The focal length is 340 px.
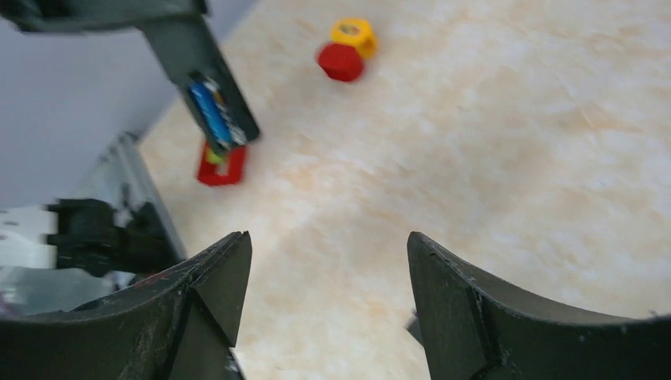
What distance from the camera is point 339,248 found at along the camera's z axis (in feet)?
1.305

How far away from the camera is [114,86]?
63.9cm

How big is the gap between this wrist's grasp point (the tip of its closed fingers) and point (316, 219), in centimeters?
27.6

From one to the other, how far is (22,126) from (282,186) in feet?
1.638

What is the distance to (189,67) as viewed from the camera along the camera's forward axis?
20.8 centimetres

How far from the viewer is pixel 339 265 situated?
39.1 centimetres

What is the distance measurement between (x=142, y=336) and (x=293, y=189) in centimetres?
39.1

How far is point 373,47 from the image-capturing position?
0.459 meters

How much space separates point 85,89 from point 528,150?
0.715 metres

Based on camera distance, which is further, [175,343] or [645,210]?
[645,210]

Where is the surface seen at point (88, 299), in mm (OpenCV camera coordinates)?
(-417, 181, 570)

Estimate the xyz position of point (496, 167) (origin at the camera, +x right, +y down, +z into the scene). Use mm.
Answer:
(163, -25, 345)

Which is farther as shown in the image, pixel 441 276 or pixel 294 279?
pixel 294 279

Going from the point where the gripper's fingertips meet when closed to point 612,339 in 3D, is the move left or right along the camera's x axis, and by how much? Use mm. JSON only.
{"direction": "right", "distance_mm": 39}

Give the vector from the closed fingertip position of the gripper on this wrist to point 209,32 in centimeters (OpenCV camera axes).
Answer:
(-7.2, -11.6, 5.4)

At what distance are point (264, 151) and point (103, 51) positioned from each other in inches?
14.41

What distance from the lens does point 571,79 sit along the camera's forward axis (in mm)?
339

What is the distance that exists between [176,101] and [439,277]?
2.188 feet

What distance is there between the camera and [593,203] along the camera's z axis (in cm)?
29.9

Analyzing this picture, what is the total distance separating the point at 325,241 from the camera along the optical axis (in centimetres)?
40.9

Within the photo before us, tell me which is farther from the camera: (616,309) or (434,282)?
(616,309)

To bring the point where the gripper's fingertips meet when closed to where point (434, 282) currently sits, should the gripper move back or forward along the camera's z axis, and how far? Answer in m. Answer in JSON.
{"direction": "back", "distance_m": 0.039}

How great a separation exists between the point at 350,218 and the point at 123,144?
543mm

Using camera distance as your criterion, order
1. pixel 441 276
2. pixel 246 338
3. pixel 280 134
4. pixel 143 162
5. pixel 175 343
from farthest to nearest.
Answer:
pixel 143 162 → pixel 280 134 → pixel 246 338 → pixel 441 276 → pixel 175 343

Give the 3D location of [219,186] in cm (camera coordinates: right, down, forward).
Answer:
(-17.7, -0.9, 52.1)

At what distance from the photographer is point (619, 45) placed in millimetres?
329

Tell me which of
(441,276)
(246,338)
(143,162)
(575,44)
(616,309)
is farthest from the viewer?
(143,162)
